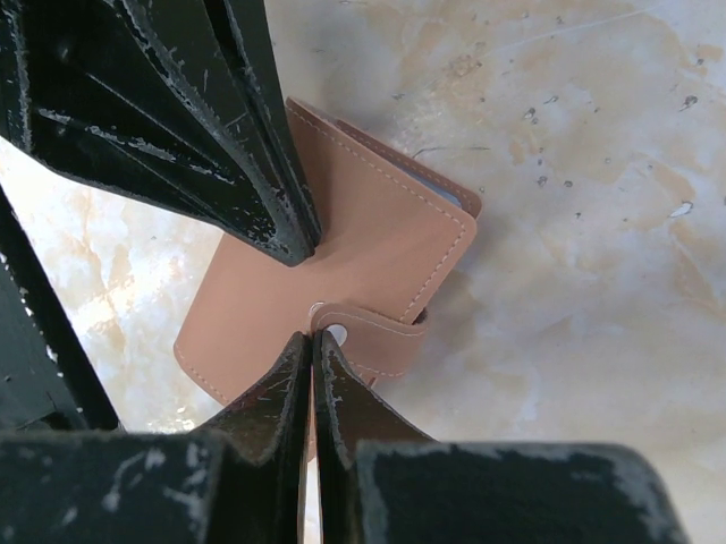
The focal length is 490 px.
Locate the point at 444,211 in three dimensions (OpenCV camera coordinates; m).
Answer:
(0.023, -0.017, 0.141)

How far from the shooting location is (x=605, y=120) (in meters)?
0.15

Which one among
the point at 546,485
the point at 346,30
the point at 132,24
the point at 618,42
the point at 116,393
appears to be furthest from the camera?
the point at 116,393

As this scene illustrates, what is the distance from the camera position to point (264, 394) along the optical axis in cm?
9.3

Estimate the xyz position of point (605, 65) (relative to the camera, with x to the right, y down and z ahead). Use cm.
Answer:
(7.1, -6.1, 14.8)

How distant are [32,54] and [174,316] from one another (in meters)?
0.14

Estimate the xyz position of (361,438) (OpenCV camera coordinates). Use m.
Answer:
(0.000, 0.025, 0.075)

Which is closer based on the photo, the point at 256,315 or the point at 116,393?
the point at 256,315

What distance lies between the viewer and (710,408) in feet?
0.52

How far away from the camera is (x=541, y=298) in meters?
0.17

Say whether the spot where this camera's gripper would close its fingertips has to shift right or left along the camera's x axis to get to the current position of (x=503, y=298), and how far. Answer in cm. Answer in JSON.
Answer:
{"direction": "right", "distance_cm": 6.2}

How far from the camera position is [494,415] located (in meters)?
0.18

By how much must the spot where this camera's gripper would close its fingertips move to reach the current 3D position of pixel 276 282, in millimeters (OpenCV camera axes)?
(-13, -18, 12)

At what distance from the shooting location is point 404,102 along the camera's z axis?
6.54 inches

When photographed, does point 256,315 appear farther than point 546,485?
Yes

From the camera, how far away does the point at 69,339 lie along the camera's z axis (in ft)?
0.77

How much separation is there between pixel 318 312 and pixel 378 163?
1.92 inches

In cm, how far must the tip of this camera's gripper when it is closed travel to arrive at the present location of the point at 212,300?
4.4

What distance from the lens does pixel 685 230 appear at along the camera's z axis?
15.1cm

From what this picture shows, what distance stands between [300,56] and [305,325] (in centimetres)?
9.5

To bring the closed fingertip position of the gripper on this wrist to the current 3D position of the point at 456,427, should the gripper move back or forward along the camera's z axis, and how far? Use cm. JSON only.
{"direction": "forward", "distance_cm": 3.5}

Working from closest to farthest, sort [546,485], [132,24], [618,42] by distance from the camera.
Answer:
[546,485]
[132,24]
[618,42]

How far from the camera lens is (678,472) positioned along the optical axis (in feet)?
0.54

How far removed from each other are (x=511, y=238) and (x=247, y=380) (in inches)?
3.99

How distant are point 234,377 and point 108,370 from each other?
96 mm

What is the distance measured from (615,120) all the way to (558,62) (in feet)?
0.08
